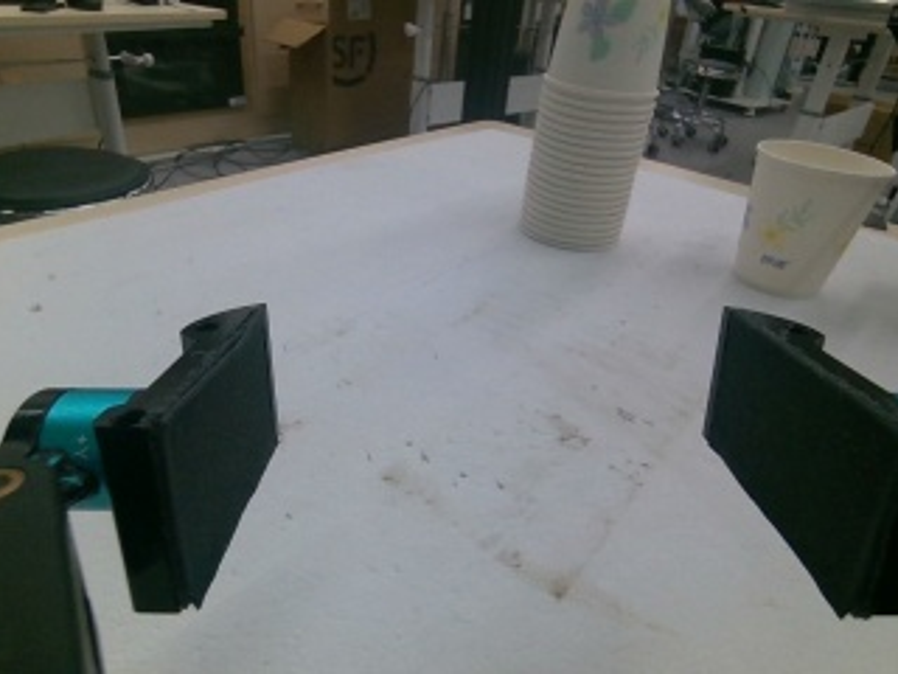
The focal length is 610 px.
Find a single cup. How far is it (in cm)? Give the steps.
Pixel: (809, 214)
Endpoints: (799, 296), (829, 145)
Size in pixels = √((829 - 799)² + (296 - 145)²) = 154 px
True size ≈ 9.4 cm
Distance = focal length × true size / size in pixels = 610 × 9.4 / 154 = 37.2 cm
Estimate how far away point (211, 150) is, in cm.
262.2
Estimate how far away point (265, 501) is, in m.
0.21
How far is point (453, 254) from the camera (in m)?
0.39
